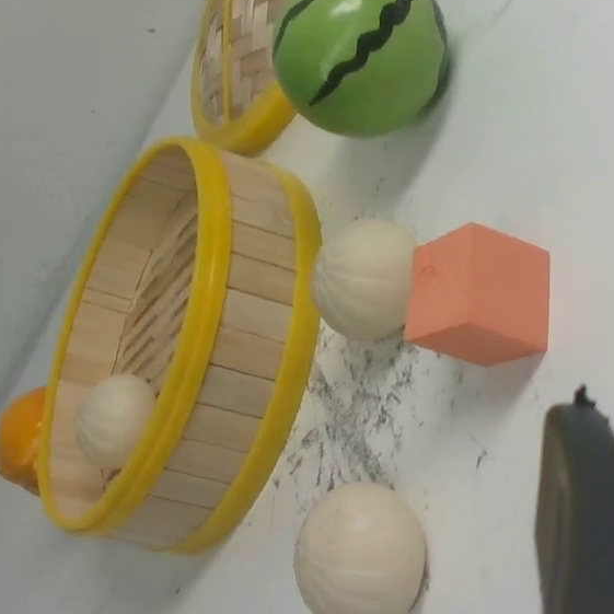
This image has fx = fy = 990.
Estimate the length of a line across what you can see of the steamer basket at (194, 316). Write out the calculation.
True size ≈ 20.3 cm
Edges: (134, 542), (238, 157)
Apparent size = √((238 − 134)² + (542 − 157)²) = 399 px
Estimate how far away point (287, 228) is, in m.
0.49
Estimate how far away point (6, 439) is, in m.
0.64
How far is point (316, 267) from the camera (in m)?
0.41
